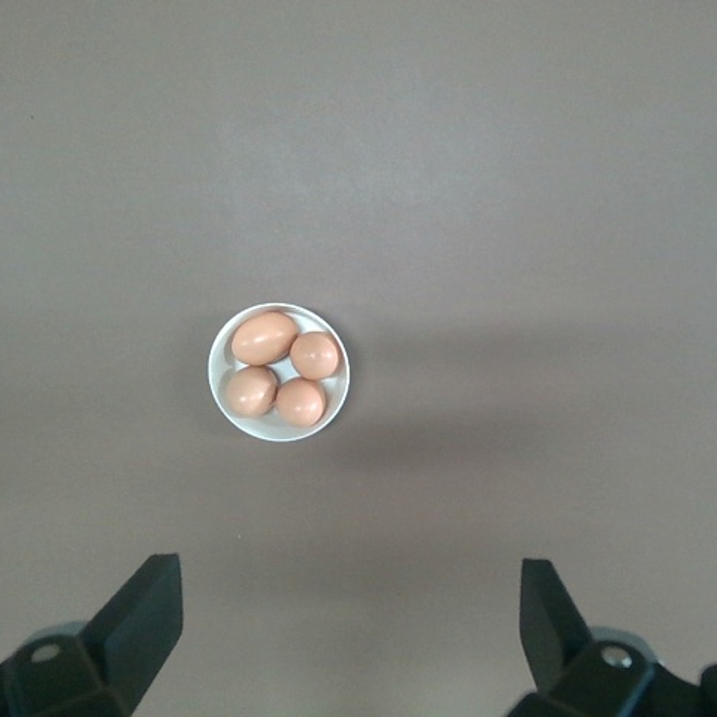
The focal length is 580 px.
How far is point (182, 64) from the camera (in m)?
0.479
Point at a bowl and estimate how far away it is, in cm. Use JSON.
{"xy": [269, 426], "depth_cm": 50.1}
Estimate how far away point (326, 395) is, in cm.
50.3
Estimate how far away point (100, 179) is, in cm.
49.7
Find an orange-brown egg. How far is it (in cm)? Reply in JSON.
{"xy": [317, 357], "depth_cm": 48.0}
